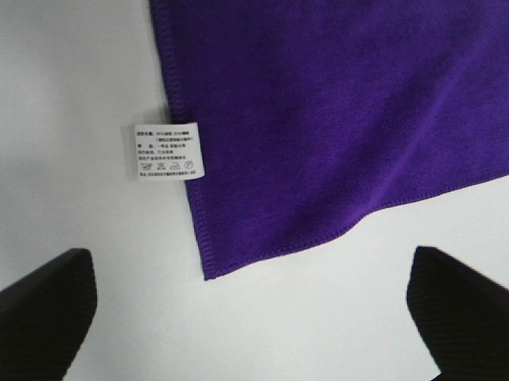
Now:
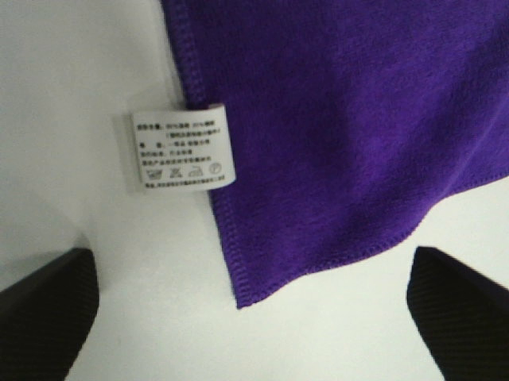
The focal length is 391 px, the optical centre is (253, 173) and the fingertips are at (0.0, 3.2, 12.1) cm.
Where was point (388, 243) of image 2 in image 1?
[324, 237]
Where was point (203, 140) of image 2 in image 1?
[181, 144]
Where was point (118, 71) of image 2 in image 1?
[127, 97]
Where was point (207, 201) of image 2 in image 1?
[184, 191]
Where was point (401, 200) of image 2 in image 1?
[334, 204]
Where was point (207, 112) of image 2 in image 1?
[184, 125]
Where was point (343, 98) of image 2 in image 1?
[286, 126]
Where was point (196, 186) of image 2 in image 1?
[174, 176]
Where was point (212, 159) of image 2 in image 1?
[187, 158]
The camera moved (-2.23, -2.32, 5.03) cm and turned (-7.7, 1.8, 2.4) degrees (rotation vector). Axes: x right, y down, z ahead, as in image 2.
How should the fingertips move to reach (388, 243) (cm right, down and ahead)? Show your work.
Match in image 1: (324, 237)
Lens distortion: small
Corrected for the turn = (324, 237) rotated by (7.7, -1.8, -2.4) degrees = (312, 181)
Disparity in x = 312 - 388 = -76 px
Pixels from centre = 312 - 253 = 59 px
Depth = (focal length * move right - pixels from centre * move ahead) / disparity = (391 * (-2.23) - 59 * 5.03) / (-76) = (-871.93 - 296.77) / (-76) = -1168.7 / (-76) = 15.4 cm
Right of the camera = (x - centre x) * depth / focal length = (388 - 253) * 15.4 / 391 = 5.3 cm
Down from the camera = (y - centre y) * depth / focal length = (243 - 173) * 15.4 / 391 = 2.8 cm
Offset = (right, down, depth) - fingertips = (5.3, 2.8, 15.4) - (0.0, 3.2, 12.1) = (5.3, -0.4, 3.3) cm
Is that point where the fingertips would close? no
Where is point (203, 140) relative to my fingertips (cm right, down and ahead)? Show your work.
Match in image 1: (181, 144)
Lens distortion: small
Corrected for the turn = (181, 144) rotated by (7.7, -1.8, -2.4) degrees = (164, 93)
Disparity in y = 93 - 140 = -47 px
Pixels from centre = 93 - 173 = -80 px
Depth = (focal length * move down - pixels from centre * move ahead) / disparity = (391 * (-2.32) - (-80) * 5.03) / (-47) = (-907.12 - (-402.4)) / (-47) = -504.72 / (-47) = 10.7 cm
Right of the camera = (x - centre x) * depth / focal length = (203 - 253) * 10.7 / 391 = -1.4 cm
Down from the camera = (y - centre y) * depth / focal length = (140 - 173) * 10.7 / 391 = -0.9 cm
Offset = (right, down, depth) - fingertips = (-1.4, -0.9, 10.7) - (0.0, 3.2, 12.1) = (-1.4, -4.1, -1.4) cm
Is that point where the fingertips would close? no
